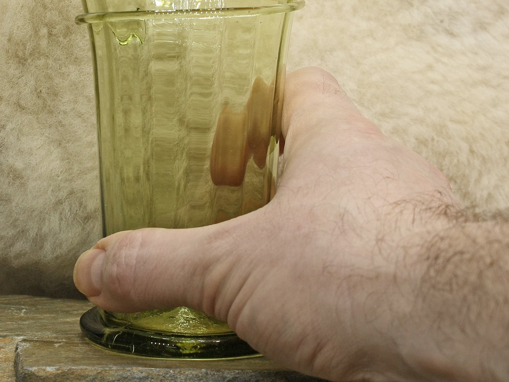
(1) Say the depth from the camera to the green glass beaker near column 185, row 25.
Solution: roughly 36.1 cm
